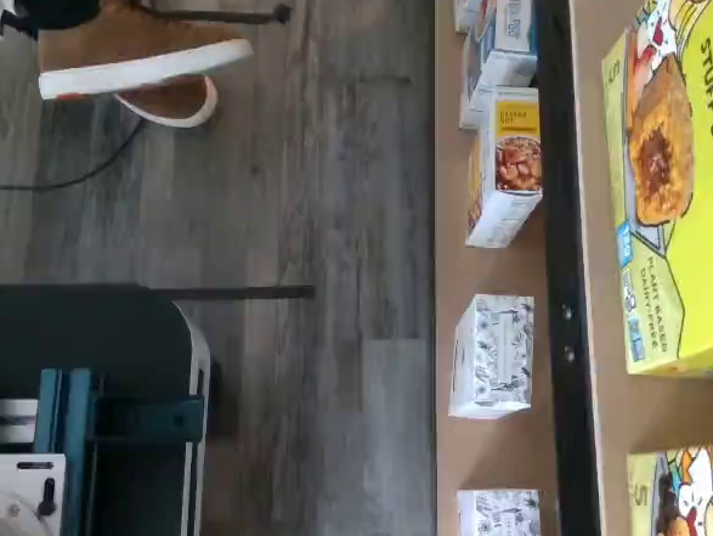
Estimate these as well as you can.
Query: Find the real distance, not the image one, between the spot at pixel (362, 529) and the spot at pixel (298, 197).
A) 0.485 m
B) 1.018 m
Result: A)
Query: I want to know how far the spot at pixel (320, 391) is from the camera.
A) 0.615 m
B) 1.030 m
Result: B)
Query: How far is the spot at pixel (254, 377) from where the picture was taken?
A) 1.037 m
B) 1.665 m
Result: A)
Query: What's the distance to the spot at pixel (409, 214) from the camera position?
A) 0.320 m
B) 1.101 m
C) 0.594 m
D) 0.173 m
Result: B)
